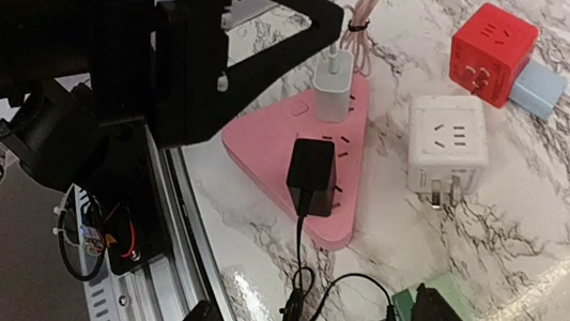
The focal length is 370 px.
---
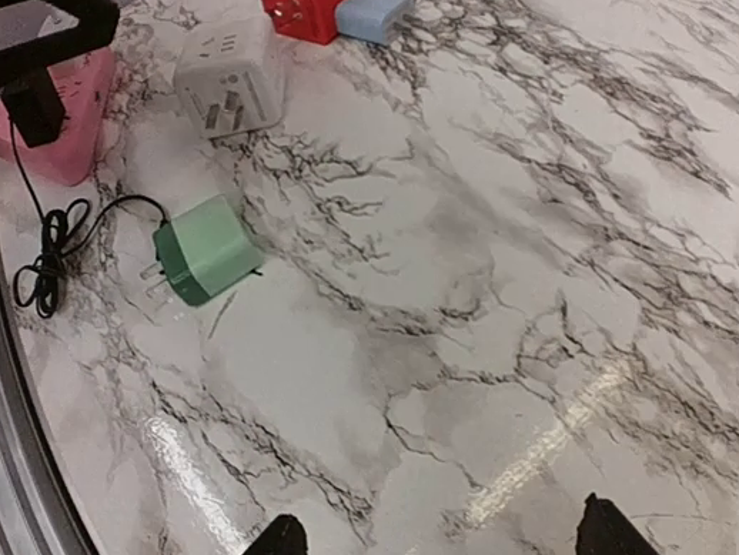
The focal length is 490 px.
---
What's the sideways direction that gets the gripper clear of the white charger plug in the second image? right
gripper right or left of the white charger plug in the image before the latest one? left
